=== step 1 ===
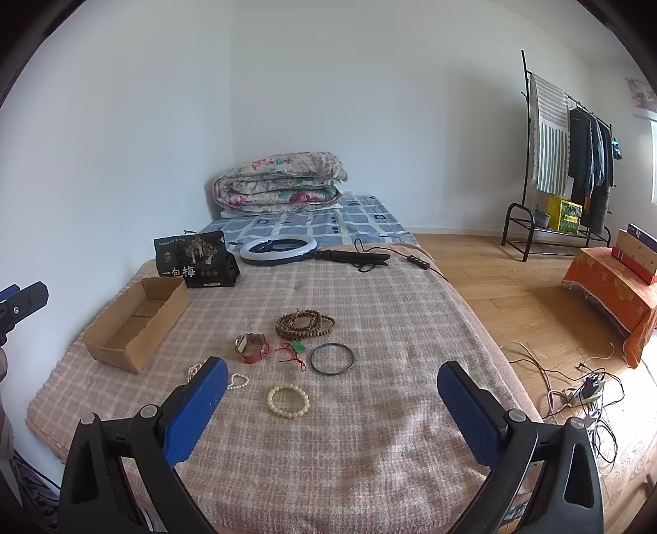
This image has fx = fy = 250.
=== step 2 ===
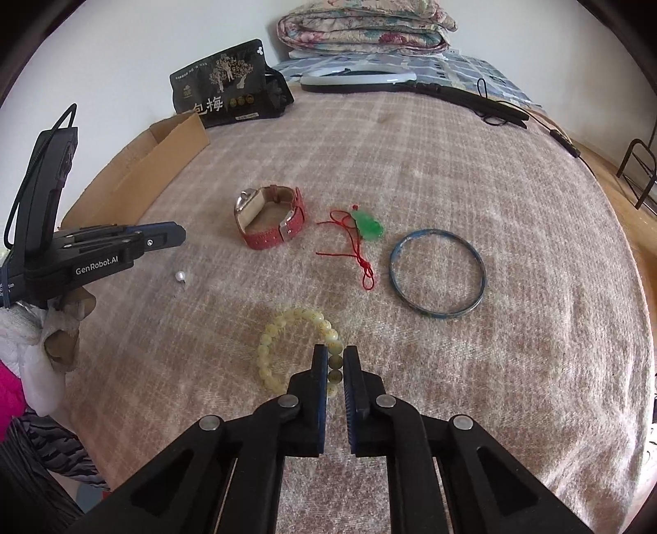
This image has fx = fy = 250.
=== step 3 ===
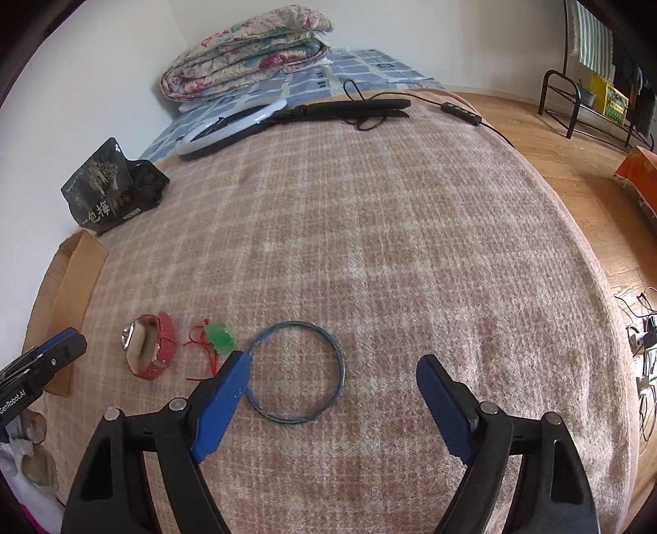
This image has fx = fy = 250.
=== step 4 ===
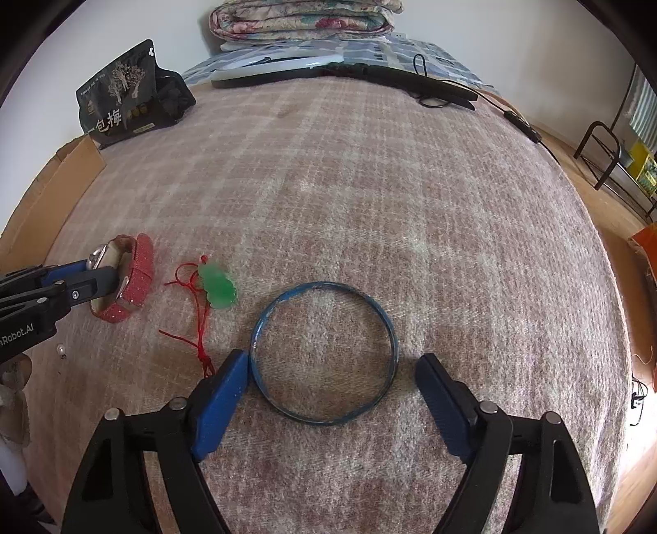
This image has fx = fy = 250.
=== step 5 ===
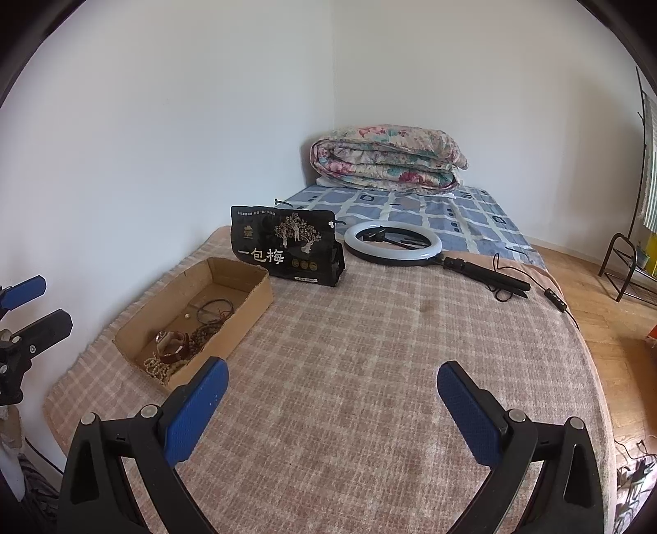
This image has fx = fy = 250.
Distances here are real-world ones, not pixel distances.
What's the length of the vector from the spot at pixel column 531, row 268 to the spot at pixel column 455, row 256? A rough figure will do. 10 inches
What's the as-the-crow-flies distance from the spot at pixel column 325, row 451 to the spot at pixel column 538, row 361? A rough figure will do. 14 inches
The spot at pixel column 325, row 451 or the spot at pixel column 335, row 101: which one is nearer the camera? the spot at pixel column 325, row 451
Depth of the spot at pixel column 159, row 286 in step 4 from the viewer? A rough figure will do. 5 inches
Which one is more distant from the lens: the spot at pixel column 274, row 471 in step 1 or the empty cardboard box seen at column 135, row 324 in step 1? the empty cardboard box seen at column 135, row 324 in step 1
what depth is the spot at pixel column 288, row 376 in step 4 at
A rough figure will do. 4 inches
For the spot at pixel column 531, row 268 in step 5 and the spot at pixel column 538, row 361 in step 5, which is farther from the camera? the spot at pixel column 531, row 268 in step 5
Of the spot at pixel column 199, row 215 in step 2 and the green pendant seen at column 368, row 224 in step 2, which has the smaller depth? the green pendant seen at column 368, row 224 in step 2
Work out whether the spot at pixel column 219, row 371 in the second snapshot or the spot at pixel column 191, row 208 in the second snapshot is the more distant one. the spot at pixel column 191, row 208 in the second snapshot
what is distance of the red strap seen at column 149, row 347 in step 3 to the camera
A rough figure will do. 7 inches
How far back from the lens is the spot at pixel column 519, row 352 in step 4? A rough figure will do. 4 inches
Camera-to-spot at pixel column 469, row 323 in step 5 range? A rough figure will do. 15 inches
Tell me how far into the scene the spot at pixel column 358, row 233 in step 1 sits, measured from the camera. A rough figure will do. 38 inches
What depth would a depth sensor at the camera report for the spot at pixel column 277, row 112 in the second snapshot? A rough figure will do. 13 inches
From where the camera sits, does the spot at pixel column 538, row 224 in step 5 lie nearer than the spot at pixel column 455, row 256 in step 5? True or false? false
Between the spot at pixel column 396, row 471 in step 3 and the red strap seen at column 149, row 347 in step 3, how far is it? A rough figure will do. 9 inches
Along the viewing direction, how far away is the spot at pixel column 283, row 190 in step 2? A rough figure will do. 8 inches
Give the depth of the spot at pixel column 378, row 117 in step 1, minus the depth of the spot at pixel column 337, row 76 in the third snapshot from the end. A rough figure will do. 36 inches
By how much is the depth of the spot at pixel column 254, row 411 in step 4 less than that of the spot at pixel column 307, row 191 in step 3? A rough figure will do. 6 inches
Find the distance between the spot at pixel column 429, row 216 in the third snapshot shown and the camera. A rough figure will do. 8 inches
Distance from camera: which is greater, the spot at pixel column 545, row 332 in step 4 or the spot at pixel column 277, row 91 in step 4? the spot at pixel column 277, row 91 in step 4
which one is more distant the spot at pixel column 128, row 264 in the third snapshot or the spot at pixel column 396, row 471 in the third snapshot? the spot at pixel column 128, row 264 in the third snapshot
